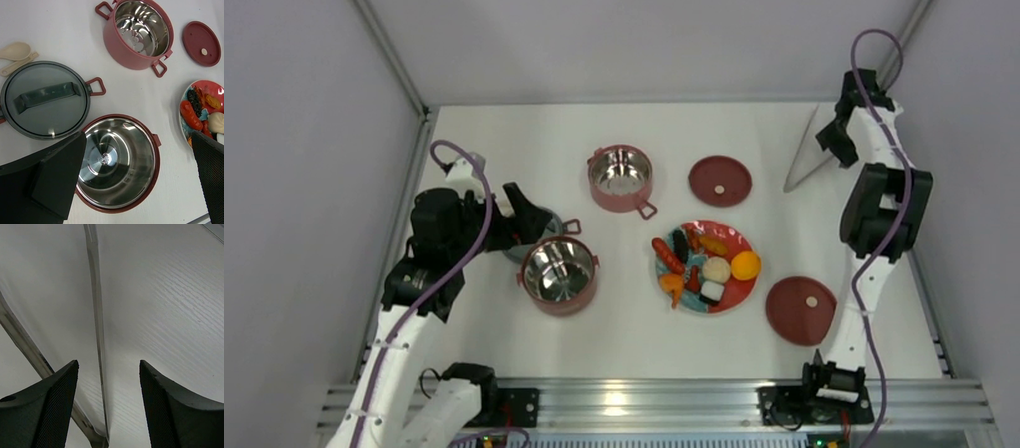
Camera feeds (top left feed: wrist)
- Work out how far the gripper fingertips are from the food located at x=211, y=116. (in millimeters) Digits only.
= 378
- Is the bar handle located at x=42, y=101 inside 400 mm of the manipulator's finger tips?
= Yes.
